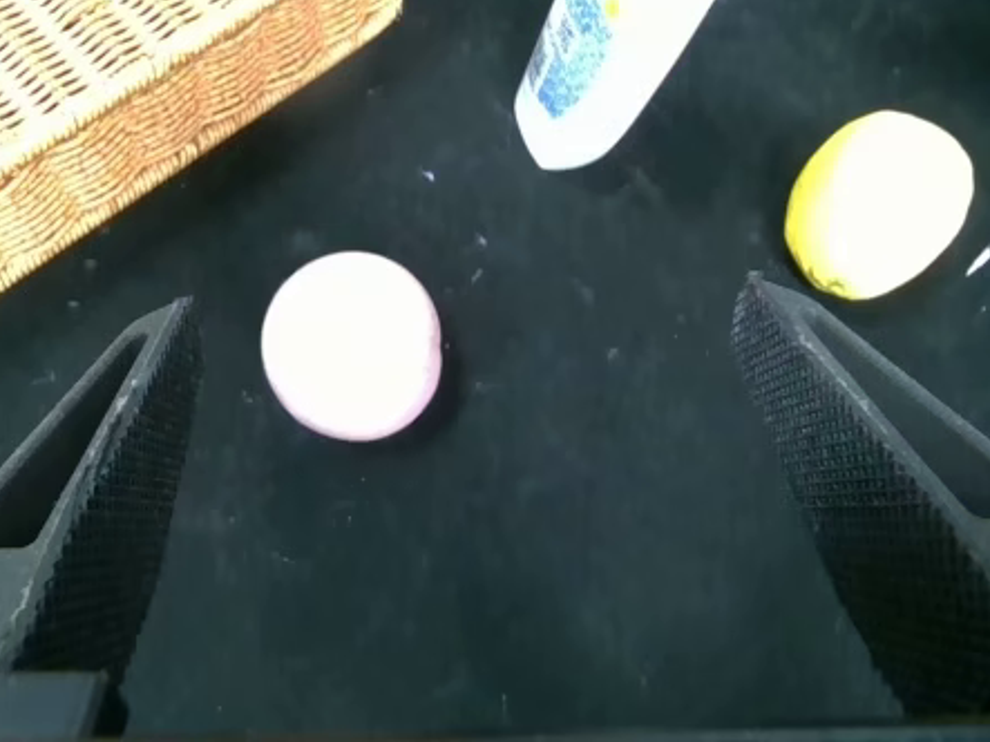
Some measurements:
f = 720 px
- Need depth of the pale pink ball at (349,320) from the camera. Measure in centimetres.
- 25.7 centimetres
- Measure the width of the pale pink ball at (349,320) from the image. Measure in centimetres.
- 6.3 centimetres
